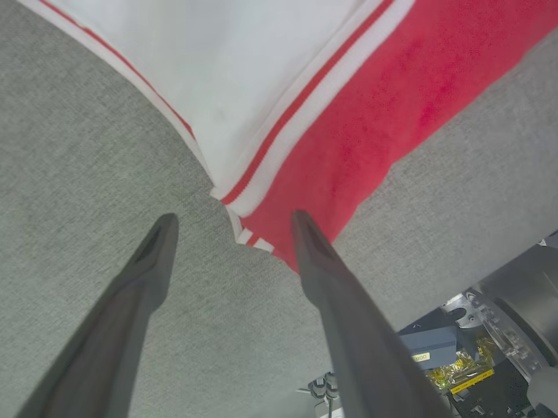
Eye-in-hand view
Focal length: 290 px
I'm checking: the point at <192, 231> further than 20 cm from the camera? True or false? False
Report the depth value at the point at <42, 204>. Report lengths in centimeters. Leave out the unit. 12.3
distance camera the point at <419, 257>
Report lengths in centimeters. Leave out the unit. 16.9
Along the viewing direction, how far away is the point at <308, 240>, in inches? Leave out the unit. 3.6
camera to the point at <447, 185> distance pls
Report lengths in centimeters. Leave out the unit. 15.1
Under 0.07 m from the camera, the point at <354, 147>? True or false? False
